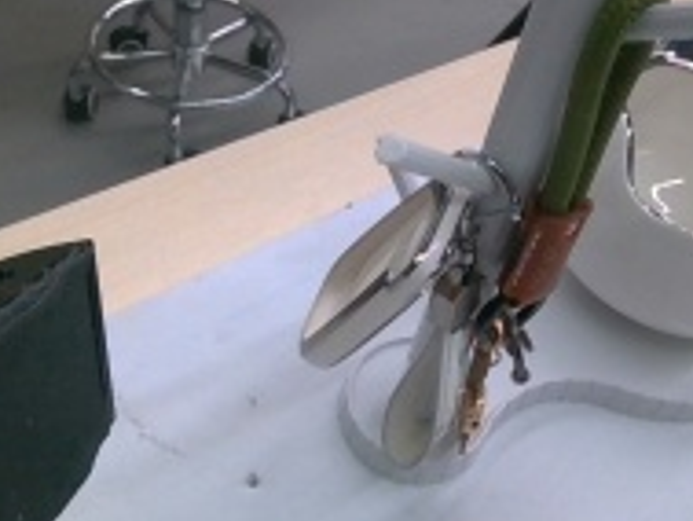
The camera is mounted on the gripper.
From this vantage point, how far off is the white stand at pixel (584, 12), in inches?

Around 6.7 in.

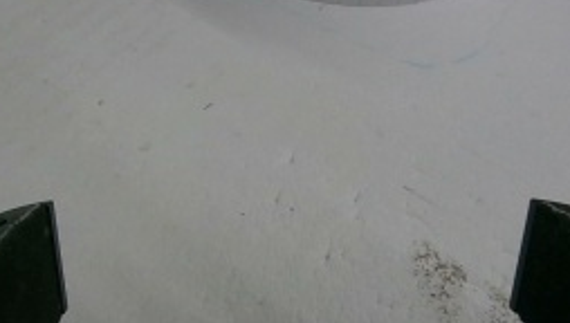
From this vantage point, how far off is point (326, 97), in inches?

Around 8.3 in.

